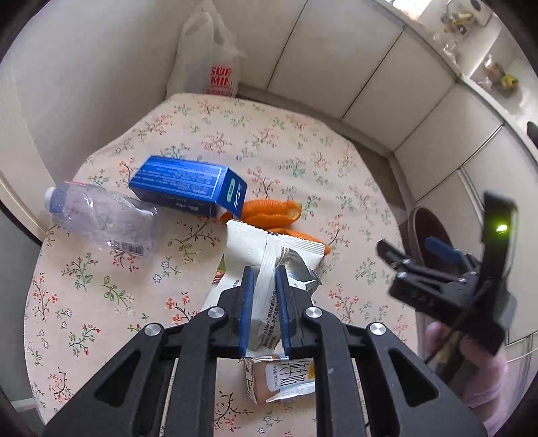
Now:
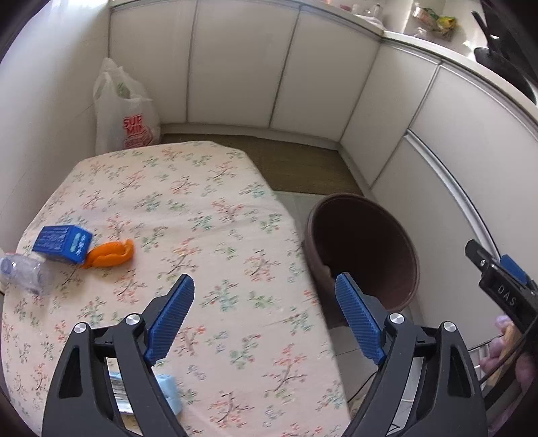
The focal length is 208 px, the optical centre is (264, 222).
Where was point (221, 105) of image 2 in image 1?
[306, 85]
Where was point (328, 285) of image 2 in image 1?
hidden
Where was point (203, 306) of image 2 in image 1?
[357, 278]
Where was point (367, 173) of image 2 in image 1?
[415, 189]
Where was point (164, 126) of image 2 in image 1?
[241, 86]
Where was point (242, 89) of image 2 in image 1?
[331, 79]
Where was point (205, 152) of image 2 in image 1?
[326, 133]
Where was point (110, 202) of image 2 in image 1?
[245, 152]
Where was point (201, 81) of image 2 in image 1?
[295, 56]
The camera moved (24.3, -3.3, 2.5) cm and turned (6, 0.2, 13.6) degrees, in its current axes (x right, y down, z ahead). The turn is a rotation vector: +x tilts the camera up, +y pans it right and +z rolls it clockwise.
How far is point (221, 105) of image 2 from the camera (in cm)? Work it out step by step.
Same point in image 1: (306, 85)
Lens distortion: too large to triangulate
Estimated depth ≈ 83.0 cm
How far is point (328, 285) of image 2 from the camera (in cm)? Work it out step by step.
Same point in image 1: hidden, so can't triangulate
Estimated depth ≈ 28.2 cm
